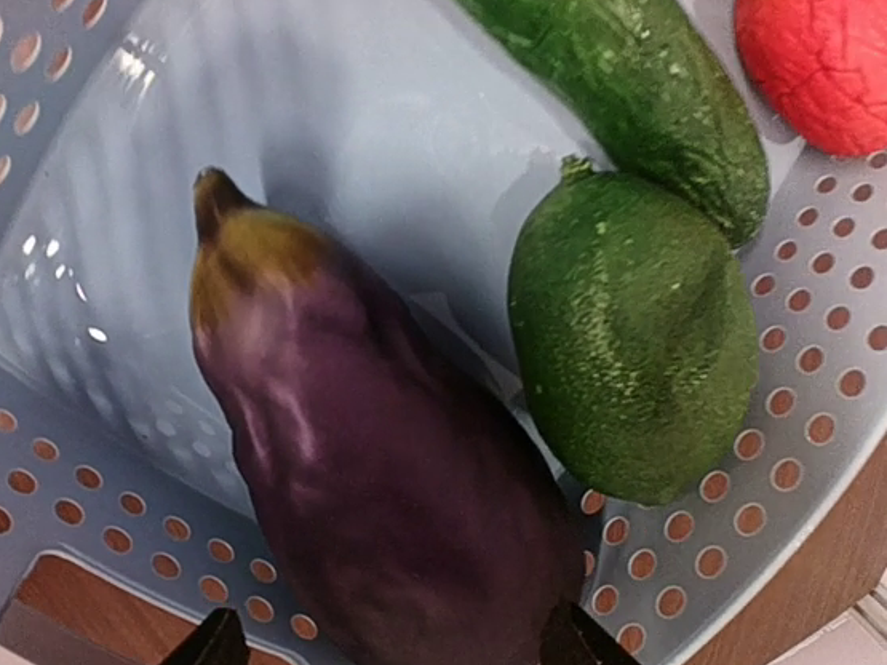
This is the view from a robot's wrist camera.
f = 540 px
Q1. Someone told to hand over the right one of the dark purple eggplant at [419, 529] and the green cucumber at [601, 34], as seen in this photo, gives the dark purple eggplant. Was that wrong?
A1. yes

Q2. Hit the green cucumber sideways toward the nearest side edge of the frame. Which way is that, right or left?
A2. right

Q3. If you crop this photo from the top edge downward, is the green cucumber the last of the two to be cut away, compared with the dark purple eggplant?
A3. no

